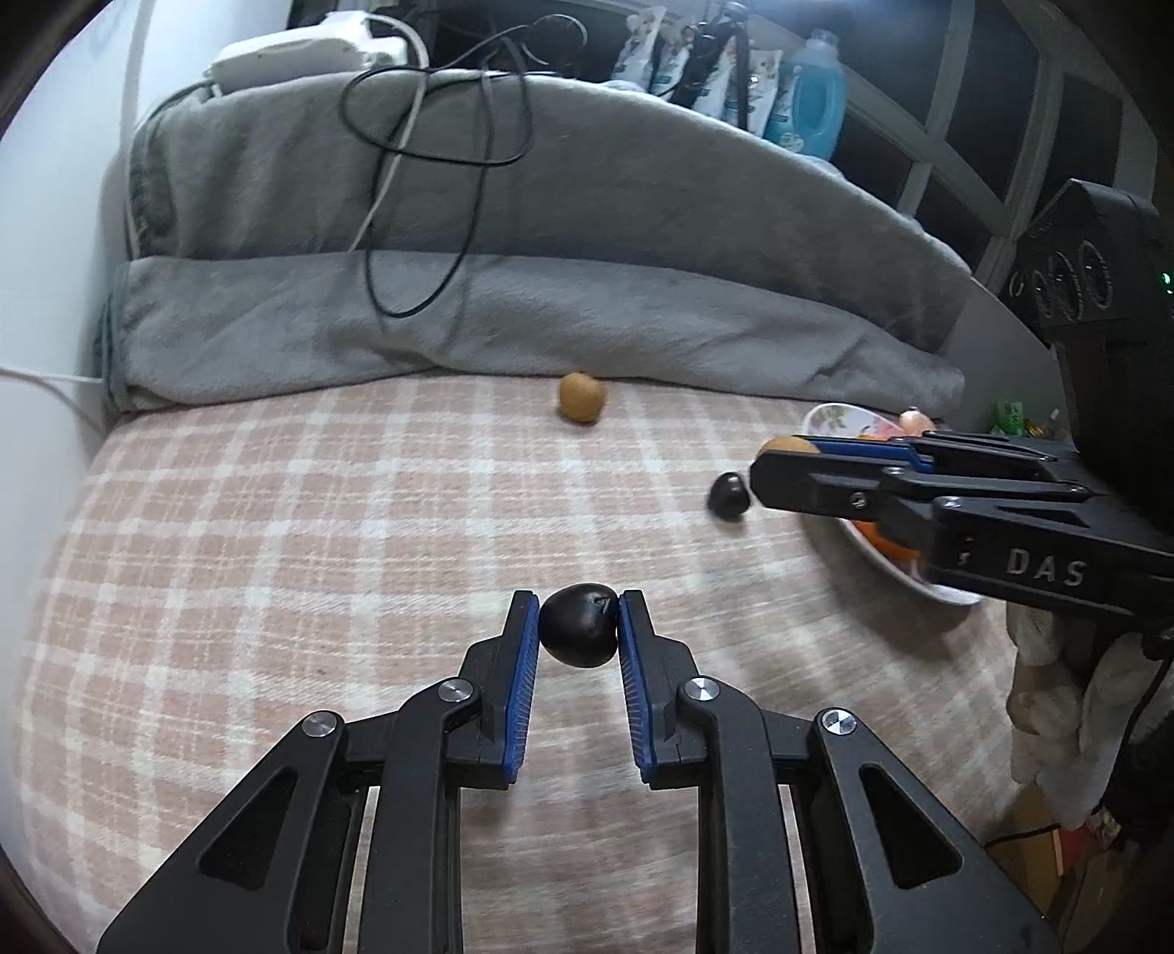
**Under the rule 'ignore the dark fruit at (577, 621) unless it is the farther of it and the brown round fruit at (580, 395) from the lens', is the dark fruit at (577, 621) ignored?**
Yes.

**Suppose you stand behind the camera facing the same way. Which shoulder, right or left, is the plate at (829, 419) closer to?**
Right.

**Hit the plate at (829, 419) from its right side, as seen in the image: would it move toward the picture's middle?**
Yes.

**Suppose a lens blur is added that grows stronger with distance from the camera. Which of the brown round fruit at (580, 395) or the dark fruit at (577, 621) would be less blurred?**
The dark fruit.

